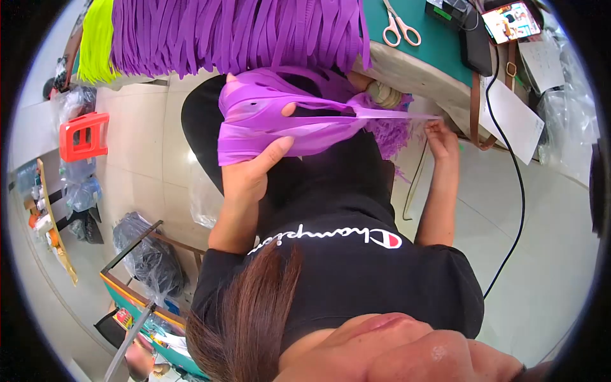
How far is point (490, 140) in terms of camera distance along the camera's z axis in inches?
10.74

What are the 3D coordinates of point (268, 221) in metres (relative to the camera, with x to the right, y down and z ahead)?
(-0.068, 0.063, 0.346)

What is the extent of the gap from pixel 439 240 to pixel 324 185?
28.4cm

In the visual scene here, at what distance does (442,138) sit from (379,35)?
0.252m

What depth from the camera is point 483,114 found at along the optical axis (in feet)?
0.801

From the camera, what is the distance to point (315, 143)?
0.793 ft

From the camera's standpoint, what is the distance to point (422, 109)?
3.166ft

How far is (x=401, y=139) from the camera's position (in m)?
0.947

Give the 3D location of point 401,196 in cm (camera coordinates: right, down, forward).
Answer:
(57.9, 5.7, 109.5)

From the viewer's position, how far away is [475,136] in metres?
0.258

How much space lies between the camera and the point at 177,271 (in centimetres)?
127.6

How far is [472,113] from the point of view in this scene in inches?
9.48

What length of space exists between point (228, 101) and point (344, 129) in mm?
154

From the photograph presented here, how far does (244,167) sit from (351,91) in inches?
12.44

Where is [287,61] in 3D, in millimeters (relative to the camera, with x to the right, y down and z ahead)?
(-29, -190, 251)

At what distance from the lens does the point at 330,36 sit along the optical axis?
215 mm
